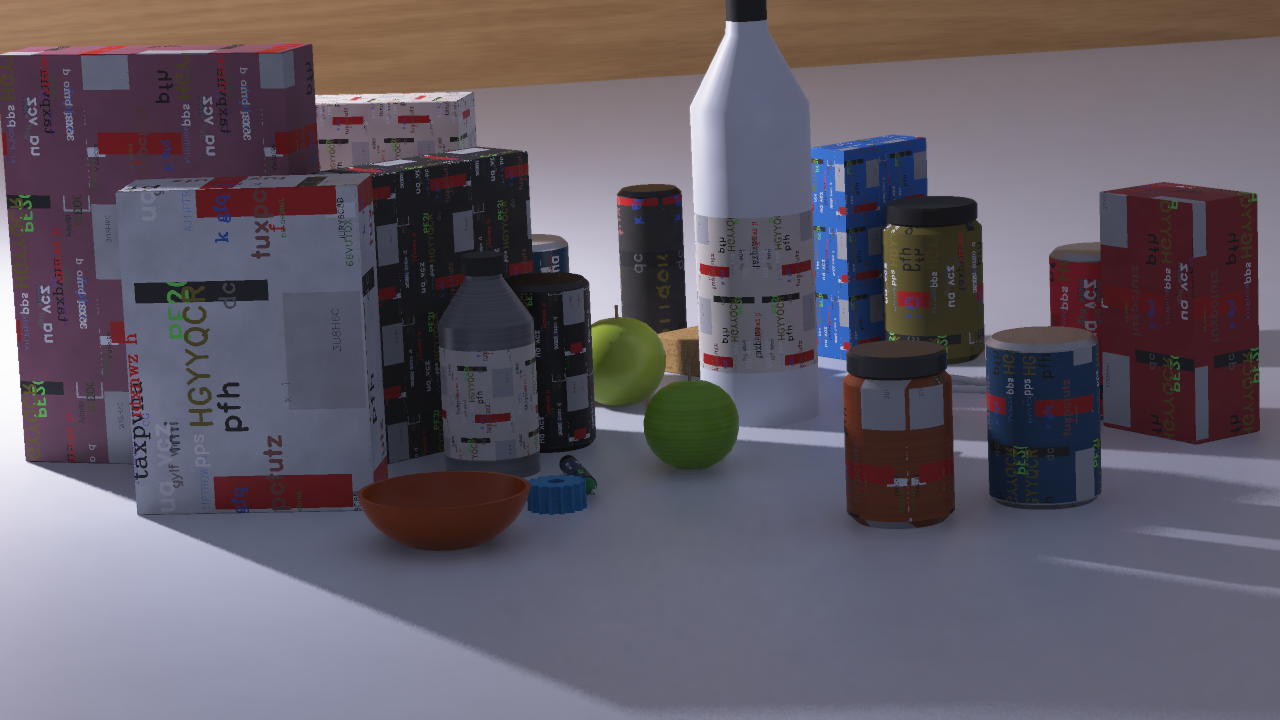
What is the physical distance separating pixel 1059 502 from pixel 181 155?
677mm

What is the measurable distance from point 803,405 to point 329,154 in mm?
447

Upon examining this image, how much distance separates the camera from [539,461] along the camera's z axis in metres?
2.612

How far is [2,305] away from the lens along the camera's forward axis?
11.205ft

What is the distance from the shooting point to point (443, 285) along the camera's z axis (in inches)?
105.30

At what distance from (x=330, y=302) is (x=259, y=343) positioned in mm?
57

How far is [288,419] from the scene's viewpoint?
2.503 metres

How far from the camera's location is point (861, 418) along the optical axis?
238.6 cm

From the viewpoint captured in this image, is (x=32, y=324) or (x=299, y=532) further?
(x=32, y=324)

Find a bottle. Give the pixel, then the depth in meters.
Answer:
[755,226], 2.706 meters

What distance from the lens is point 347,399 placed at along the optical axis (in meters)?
2.497

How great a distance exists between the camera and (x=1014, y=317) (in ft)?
10.293

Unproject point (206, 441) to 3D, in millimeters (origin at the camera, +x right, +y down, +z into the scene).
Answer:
(-293, 55, 2512)

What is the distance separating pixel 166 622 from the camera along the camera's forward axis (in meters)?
2.234

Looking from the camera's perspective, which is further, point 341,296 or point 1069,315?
point 1069,315

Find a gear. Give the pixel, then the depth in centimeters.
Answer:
[557,494], 247.6 centimeters

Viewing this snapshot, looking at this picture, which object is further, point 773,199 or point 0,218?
point 0,218

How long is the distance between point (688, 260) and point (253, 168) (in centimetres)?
94.4

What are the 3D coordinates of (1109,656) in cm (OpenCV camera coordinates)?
(26.2, 16.5, 207.2)
